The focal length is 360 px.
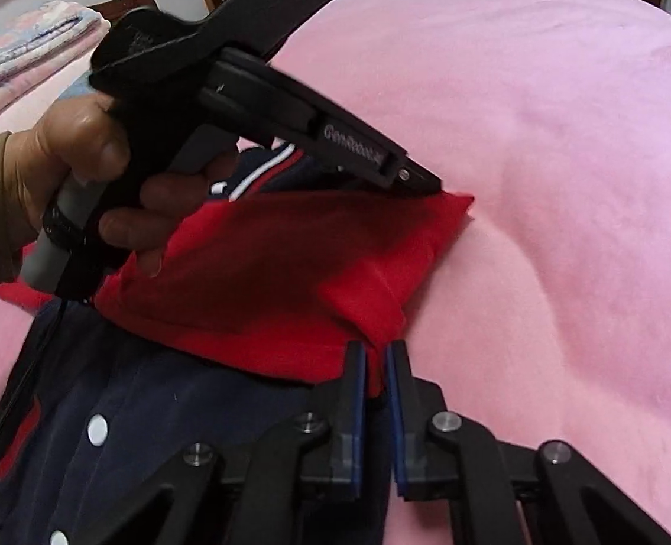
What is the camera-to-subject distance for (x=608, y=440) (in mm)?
94

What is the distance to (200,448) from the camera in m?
0.076

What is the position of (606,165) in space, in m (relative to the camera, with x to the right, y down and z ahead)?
(0.168, -0.066, 0.173)

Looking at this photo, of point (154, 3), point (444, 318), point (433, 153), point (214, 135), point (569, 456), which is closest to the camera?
point (569, 456)

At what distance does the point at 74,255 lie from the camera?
13.0 centimetres

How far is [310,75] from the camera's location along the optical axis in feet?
1.357

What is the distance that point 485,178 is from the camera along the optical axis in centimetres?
20.0

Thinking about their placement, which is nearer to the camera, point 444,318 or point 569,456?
point 569,456

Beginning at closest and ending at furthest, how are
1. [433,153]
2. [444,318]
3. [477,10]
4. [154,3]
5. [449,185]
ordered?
[444,318] → [449,185] → [433,153] → [477,10] → [154,3]

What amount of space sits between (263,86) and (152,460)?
0.157 m

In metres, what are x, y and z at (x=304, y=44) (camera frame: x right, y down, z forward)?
(-0.067, -0.411, 0.563)

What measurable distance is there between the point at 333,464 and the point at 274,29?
0.121 m

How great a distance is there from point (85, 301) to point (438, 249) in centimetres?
24.6

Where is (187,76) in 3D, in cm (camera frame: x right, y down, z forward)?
(-4.5, -5.6, 8.9)

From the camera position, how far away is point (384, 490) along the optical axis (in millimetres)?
110

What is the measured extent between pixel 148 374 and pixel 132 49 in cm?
15.4

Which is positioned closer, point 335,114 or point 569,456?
point 569,456

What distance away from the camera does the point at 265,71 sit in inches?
3.62

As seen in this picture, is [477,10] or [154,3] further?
[154,3]

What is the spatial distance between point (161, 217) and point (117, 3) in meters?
1.961

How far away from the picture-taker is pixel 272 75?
9.3 cm

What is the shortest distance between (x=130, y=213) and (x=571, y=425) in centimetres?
18.9

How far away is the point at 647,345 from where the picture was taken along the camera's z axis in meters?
0.107
